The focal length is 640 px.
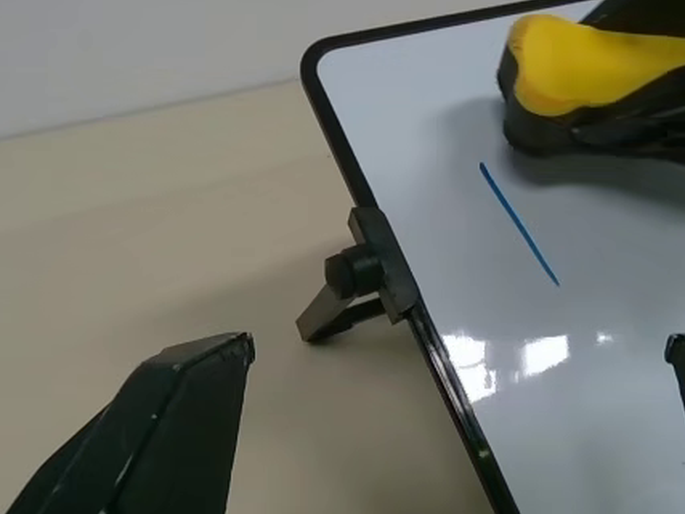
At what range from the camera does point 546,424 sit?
0.539ft

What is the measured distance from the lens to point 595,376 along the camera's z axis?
17.2 cm

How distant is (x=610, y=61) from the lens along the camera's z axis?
168 mm

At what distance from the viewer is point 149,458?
0.220ft

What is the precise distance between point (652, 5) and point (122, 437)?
0.170 metres

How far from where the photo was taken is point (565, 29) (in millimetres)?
171

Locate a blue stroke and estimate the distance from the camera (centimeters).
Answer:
(518, 222), 19.2 centimeters

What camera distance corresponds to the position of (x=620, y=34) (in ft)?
0.570

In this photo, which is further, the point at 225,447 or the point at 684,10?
the point at 684,10

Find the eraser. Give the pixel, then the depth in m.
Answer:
(602,58), 0.168 m

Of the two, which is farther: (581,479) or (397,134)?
(397,134)

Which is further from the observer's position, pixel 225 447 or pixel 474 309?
pixel 474 309

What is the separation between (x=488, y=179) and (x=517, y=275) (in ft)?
0.108

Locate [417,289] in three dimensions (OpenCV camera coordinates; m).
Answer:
(0.021, 0.009, 0.179)

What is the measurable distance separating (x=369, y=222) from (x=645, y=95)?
0.264 ft

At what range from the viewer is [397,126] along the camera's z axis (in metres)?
0.203

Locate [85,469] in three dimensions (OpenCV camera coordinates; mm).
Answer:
(-25, 21, 64)

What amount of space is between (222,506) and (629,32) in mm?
162

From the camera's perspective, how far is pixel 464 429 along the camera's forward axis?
6.39 inches
